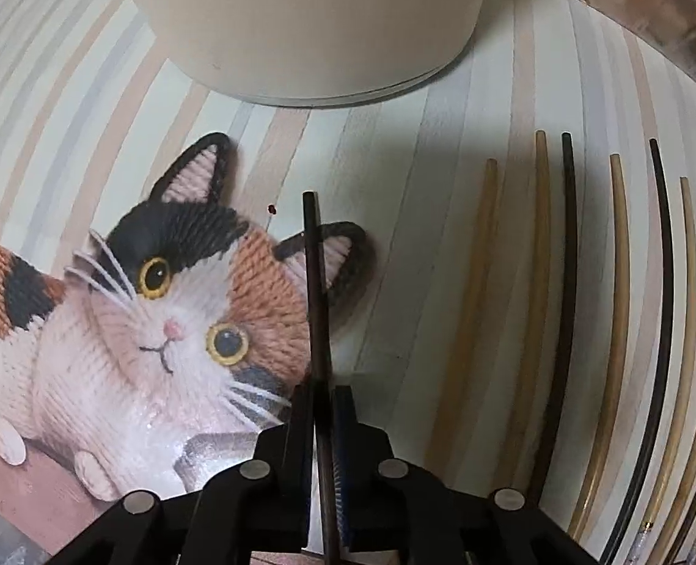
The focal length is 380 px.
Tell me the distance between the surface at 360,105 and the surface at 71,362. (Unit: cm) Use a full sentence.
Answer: A string stretched from the surface at 360,105 to the surface at 71,362 would measure 16.3 cm.
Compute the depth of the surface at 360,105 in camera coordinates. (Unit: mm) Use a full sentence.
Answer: From the viewpoint of this photo, the surface at 360,105 is 140 mm away.
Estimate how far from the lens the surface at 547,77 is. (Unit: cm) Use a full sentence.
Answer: The z-distance from the camera to the surface at 547,77 is 14.5 cm.
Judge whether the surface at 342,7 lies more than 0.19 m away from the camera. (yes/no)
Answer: no
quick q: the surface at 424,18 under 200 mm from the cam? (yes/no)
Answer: yes
